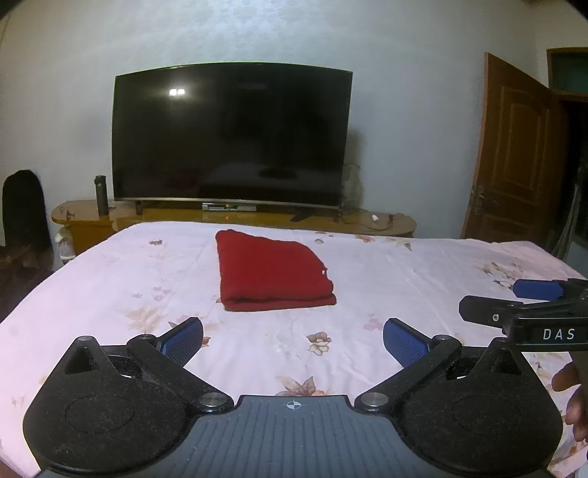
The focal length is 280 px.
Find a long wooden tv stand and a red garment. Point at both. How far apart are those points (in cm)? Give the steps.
Long wooden tv stand: pixel (88, 228), depth ≈ 103.6 cm
Red garment: pixel (264, 274), depth ≈ 55.6 cm
Offset across the image ≈ 93.5 cm
Depth offset = 103.6 − 55.6 = 48.0 cm
Total distance = √(offset across the image² + depth offset²) = √(93.5² + 48.0²) = 105.1 cm
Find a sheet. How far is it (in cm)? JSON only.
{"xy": [150, 278], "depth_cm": 52.4}
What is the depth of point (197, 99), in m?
1.015
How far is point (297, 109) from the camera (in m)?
1.098
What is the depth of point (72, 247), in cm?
110.3
